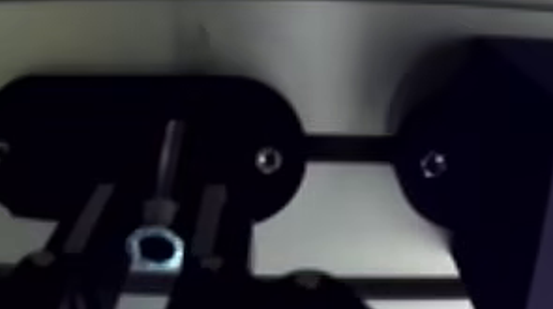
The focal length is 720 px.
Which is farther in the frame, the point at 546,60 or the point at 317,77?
the point at 317,77

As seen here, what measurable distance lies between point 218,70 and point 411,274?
3.68 inches

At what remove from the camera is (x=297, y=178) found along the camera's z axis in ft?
0.70

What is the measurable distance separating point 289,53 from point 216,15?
0.079 ft

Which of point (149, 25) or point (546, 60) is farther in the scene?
point (149, 25)

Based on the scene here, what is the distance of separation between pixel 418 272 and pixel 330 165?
0.05 m

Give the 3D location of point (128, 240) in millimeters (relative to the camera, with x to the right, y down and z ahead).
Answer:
(-35, 21, 169)

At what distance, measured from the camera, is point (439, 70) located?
211 millimetres

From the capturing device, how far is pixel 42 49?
0.21m

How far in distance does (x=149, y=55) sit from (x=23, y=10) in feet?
0.14

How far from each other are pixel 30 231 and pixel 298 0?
117 mm

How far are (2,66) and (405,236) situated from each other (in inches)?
5.49

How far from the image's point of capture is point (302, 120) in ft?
0.71

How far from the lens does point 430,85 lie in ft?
0.70

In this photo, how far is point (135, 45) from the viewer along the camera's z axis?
209 millimetres

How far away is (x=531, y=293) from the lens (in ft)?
0.51

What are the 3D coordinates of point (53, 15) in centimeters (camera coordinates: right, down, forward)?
(-6.7, -4.1, 20.5)

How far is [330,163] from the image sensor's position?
22.2 cm

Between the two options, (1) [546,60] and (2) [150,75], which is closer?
(1) [546,60]

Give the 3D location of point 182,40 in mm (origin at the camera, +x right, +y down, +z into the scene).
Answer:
(-27, -33, 208)

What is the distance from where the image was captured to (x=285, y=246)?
0.762 ft
